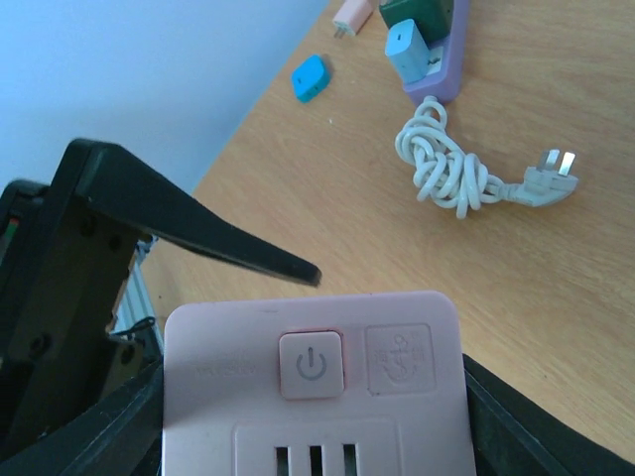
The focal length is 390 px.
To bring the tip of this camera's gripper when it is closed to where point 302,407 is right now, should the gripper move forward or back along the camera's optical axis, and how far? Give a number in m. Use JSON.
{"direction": "back", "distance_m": 0.023}

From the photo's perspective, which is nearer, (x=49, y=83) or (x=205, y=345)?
(x=205, y=345)

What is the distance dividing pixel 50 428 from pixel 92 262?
0.063 meters

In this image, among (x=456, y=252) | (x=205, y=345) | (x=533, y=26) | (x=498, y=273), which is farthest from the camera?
(x=533, y=26)

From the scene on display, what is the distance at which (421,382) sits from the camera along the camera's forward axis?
73 mm

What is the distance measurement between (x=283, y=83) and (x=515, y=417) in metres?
0.636

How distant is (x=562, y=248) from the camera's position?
286 mm

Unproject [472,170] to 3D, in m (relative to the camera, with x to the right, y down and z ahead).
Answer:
(0.126, -0.052, 0.310)

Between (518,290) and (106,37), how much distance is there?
64.0 cm

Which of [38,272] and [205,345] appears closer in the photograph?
[205,345]

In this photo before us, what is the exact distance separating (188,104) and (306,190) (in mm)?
335

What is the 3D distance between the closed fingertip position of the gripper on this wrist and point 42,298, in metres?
0.088

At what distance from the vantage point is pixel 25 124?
582 mm

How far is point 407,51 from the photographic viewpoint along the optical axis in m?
0.371

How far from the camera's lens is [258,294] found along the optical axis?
47.9 cm

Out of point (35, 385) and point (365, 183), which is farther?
point (365, 183)

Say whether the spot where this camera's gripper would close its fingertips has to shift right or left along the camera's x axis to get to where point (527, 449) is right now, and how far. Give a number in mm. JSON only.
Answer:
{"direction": "right", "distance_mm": 30}

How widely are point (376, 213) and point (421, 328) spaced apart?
13.32 inches

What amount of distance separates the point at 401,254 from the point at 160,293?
1.395 feet

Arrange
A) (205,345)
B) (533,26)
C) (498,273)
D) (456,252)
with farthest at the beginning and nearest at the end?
1. (533,26)
2. (456,252)
3. (498,273)
4. (205,345)

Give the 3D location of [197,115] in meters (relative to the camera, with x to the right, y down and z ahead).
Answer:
(-0.211, -0.217, 0.704)

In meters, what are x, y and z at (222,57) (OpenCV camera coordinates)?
(-0.159, -0.309, 0.673)

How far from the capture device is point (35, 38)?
537 mm

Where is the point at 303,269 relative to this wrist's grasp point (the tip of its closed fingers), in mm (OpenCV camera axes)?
(-4, -23, 33)

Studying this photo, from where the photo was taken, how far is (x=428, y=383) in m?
0.073

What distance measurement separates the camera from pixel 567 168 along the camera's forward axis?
0.279m

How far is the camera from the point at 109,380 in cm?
15.4
